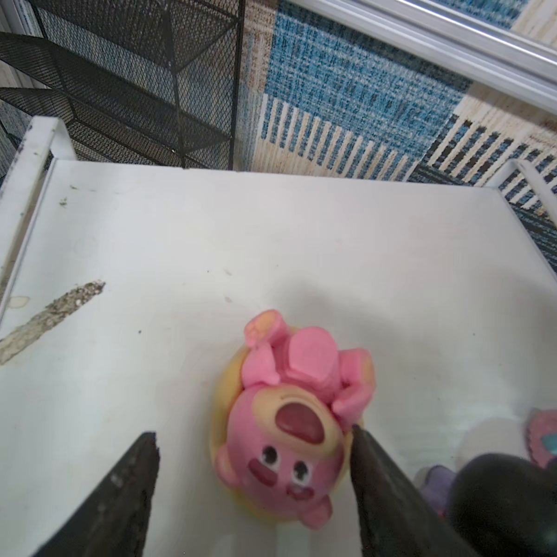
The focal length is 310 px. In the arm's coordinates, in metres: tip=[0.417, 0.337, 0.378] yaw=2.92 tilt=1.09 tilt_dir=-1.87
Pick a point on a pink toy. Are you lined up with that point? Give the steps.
Pink toy: pixel (307, 393)
Going straight down, the gripper lands at: (251, 453)
Gap right in the picture ≈ 0.015 m
Gap up in the picture ≈ 0.014 m
Picture right, in the arm's axes = (cos(yaw), sin(yaw)) = (cos(2.92), sin(2.92)) = (-0.976, 0.220)
Picture up, in the arm's axes = (-sin(yaw), cos(yaw)) = (-0.220, -0.976)
Move = gap right · picture right + gap up · picture up = 0.015 · (-0.976, 0.220) + 0.014 · (-0.220, -0.976) = (-0.018, -0.010) m
New position = tip + move = (0.417, 0.337) + (-0.018, -0.010) = (0.399, 0.327) m
Distance to move = √((-0.018)² + (-0.010)²) = 0.021 m
Lined up (within 0.02 m)? 0.021 ≥ 0.02, so no
